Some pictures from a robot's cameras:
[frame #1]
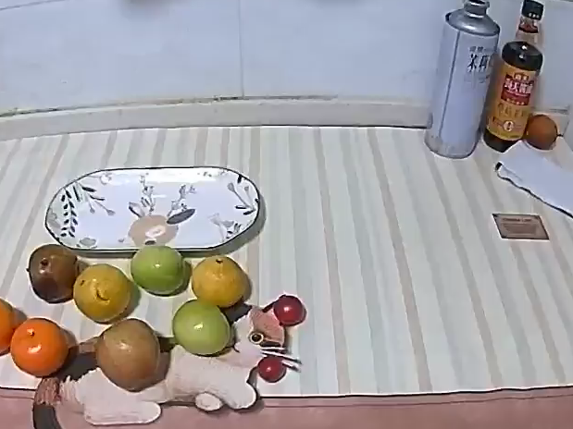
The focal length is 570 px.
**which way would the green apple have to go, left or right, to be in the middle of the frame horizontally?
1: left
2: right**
2: right

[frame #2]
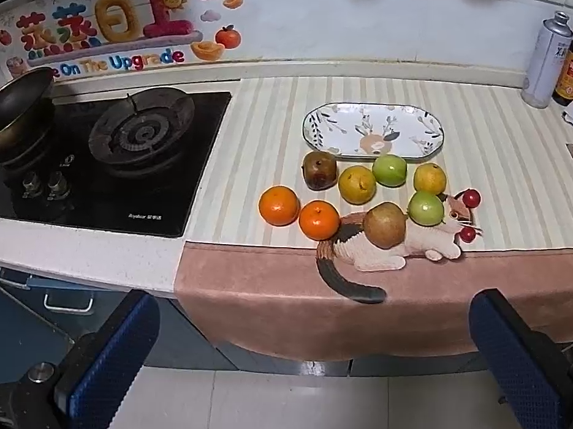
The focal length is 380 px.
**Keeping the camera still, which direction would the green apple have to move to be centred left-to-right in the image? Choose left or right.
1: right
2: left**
2: left

